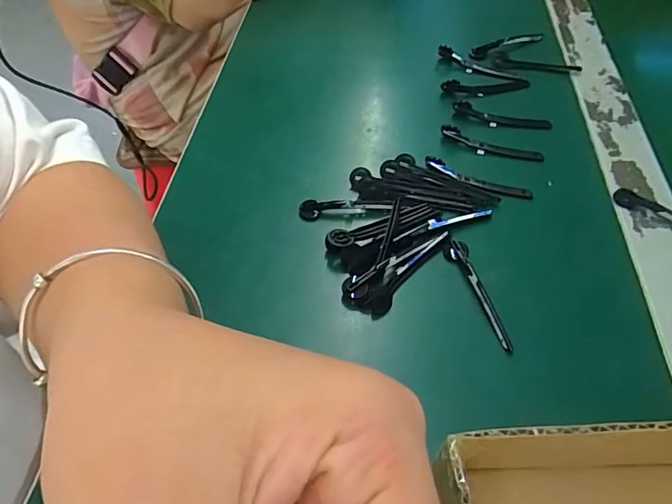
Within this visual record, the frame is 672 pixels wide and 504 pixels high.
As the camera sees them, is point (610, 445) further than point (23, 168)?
No

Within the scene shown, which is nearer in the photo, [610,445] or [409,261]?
[610,445]

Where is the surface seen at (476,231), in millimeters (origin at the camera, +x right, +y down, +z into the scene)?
(88, -13, 291)

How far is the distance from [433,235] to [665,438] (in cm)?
15.0

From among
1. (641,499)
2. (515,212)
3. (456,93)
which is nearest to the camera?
(641,499)

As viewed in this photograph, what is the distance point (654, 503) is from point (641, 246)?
15.3cm

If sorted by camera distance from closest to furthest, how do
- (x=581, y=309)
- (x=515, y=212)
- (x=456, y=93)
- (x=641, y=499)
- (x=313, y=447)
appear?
1. (x=313, y=447)
2. (x=641, y=499)
3. (x=581, y=309)
4. (x=515, y=212)
5. (x=456, y=93)

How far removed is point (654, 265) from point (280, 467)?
0.921 ft

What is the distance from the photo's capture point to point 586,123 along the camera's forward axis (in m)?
0.35

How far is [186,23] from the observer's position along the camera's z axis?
473mm

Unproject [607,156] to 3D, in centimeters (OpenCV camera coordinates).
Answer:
(19.4, -6.8, 32.9)

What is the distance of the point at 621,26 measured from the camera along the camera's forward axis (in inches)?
22.09

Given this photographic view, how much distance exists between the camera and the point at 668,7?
56.3cm

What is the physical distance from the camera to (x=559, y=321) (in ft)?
0.85

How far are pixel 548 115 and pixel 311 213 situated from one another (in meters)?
0.20

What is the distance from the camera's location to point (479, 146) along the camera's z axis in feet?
1.09

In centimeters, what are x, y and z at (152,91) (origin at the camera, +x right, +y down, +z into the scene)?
(-25.9, -22.7, 65.3)

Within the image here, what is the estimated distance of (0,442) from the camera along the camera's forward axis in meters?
0.20

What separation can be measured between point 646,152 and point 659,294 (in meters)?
0.12

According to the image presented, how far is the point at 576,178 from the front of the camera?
317mm

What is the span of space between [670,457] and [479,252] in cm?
13.3

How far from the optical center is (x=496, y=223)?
0.969ft

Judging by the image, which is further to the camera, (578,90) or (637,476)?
(578,90)
